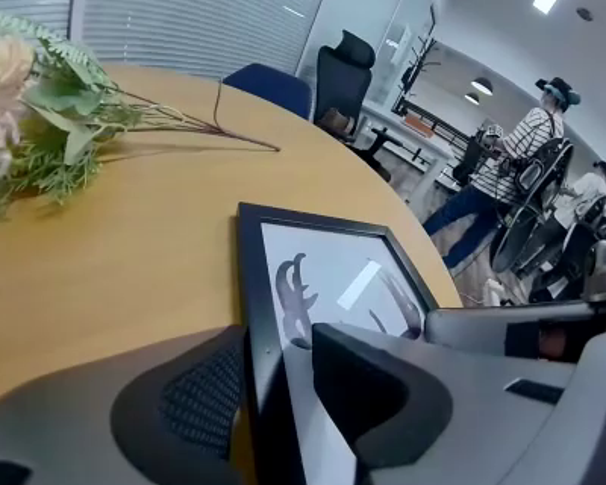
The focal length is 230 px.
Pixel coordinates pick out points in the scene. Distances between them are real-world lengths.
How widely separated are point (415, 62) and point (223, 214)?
3.111 m

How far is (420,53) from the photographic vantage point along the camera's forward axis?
79.74 inches

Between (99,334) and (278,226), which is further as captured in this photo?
(278,226)

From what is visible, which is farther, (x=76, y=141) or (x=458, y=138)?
(x=458, y=138)

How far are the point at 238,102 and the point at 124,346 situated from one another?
48.8 cm

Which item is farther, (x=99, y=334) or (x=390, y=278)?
(x=390, y=278)

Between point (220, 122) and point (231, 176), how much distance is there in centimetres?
16.1

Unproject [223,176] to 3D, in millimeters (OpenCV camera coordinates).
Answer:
(-75, -62, 200)

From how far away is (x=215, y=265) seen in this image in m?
0.132

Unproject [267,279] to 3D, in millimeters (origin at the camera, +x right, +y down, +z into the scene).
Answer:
(-20, 21, 127)

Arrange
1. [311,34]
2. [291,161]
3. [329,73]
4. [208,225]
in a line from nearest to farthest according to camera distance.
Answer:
[208,225]
[291,161]
[311,34]
[329,73]

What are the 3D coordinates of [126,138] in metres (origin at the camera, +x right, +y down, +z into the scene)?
(-0.182, -0.105, 0.179)

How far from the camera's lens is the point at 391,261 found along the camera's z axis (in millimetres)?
193

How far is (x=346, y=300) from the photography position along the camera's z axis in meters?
0.144

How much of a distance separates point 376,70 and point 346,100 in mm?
1058

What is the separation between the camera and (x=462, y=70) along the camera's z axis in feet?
9.222

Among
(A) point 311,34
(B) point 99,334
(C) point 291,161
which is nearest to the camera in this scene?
(B) point 99,334

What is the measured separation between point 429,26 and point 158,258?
428.0cm

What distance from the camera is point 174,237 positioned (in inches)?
5.21

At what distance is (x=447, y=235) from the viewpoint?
230.3 centimetres

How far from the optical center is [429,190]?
3.220 m

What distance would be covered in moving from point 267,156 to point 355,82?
1.401 m

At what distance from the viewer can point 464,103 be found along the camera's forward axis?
10.292ft
